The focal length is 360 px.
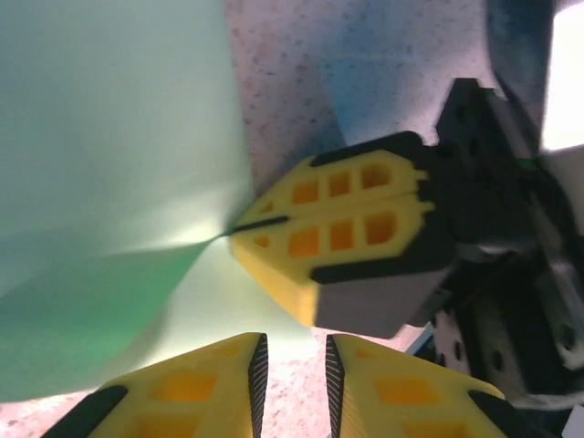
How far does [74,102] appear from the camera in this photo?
7.9 cm

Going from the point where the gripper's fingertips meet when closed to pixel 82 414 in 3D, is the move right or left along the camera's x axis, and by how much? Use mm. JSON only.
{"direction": "left", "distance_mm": 34}

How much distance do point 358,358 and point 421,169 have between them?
2.44 inches

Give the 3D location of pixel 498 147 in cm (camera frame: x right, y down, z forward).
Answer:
(6.3, -2.2, 10.7)

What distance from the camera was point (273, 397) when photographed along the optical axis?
7.92 inches

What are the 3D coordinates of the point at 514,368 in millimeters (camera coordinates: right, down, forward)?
(62, 42, 97)

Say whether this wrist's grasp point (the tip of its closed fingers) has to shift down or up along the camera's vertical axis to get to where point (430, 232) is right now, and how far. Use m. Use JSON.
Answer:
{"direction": "up", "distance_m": 0.031}

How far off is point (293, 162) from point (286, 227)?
3.5cm

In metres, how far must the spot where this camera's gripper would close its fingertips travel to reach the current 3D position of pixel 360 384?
0.032

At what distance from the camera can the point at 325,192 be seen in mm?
117

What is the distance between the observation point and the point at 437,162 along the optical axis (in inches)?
4.28

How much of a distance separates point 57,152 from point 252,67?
5.9 centimetres

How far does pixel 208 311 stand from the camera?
136 millimetres

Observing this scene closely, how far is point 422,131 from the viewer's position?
0.204m

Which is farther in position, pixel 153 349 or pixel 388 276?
pixel 153 349

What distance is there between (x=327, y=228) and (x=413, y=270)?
2.9cm

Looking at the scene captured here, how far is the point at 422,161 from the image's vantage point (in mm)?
110

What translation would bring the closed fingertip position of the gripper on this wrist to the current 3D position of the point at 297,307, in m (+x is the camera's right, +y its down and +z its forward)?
(0.001, -0.006, 0.019)

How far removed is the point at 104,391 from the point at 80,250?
0.045m

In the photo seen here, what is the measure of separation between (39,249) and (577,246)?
0.446 feet

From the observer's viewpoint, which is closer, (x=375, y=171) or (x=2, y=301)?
(x=2, y=301)

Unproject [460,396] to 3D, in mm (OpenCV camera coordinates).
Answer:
(28, 30, 59)

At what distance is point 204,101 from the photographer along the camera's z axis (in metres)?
0.102

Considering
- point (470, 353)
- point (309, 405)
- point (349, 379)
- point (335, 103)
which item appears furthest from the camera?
point (309, 405)

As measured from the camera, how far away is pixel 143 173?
0.097 metres

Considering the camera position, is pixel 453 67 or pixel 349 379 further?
pixel 453 67

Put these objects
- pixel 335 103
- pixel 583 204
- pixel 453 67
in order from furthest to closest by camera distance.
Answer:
pixel 453 67 → pixel 335 103 → pixel 583 204
